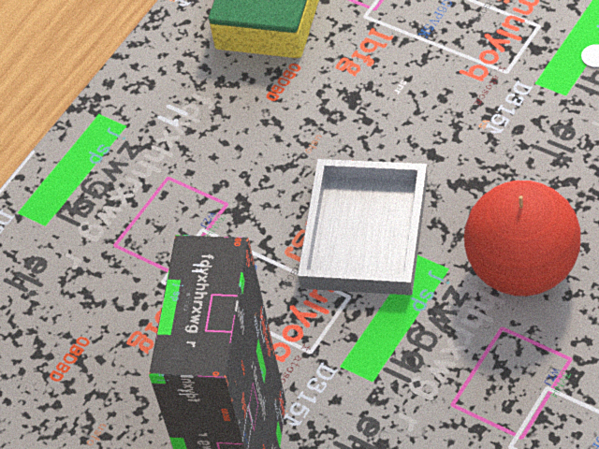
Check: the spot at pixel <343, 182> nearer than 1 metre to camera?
no
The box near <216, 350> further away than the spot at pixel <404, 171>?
no
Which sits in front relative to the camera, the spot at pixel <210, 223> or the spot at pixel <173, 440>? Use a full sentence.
Between the spot at pixel <210, 223> and the spot at pixel <173, 440>, the one closer to the camera is the spot at pixel <173, 440>.
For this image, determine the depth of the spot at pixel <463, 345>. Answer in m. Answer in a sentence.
The camera's distance to the spot at pixel <463, 345> comes out to 1.29 metres.
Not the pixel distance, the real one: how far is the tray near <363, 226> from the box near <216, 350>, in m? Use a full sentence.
The tray near <363, 226> and the box near <216, 350> are 0.29 metres apart.
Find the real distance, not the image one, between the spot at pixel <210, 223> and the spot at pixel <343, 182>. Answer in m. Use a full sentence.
The straight-line distance between the spot at pixel <210, 223> and the spot at pixel <343, 182> is 0.10 metres.
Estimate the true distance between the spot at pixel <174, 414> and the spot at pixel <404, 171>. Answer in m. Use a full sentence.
The distance from the spot at pixel <174, 414> to the spot at pixel <404, 171> is 0.32 metres.
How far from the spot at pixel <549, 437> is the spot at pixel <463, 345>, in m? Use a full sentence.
distance from the spot at pixel <463, 345> to the spot at pixel <549, 437> is roughly 0.09 metres
